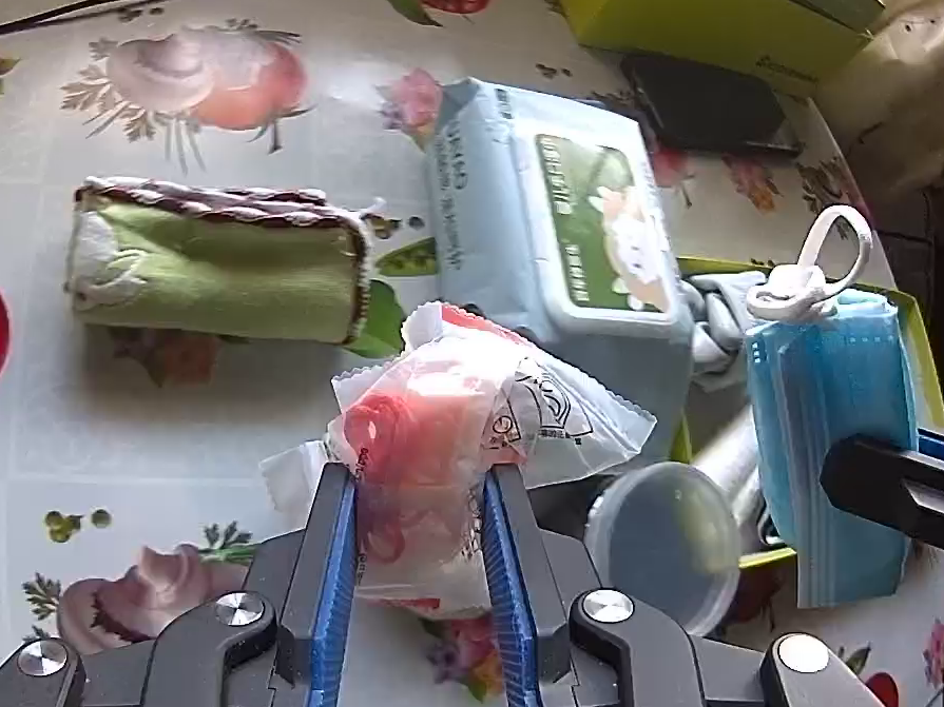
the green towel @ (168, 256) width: 5.3cm.
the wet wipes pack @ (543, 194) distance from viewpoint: 24.7cm.
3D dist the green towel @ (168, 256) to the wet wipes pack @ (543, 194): 14.4cm.
